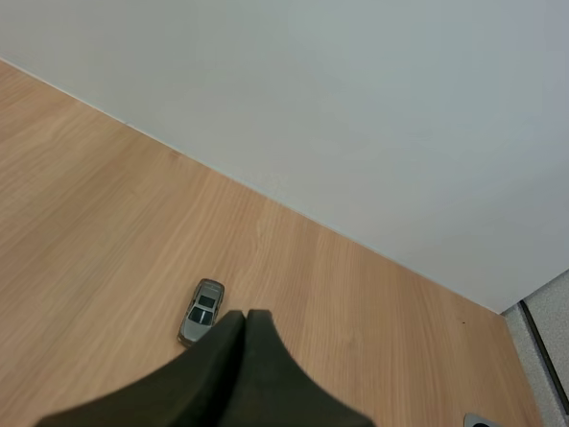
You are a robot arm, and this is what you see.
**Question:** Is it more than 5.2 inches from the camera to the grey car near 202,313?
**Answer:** Yes.

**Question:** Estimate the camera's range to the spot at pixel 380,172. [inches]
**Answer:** About 17.8 inches.

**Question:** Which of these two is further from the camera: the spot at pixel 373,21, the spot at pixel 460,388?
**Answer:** The spot at pixel 460,388.

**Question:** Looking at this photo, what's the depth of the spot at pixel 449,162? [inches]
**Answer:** About 16.9 inches.

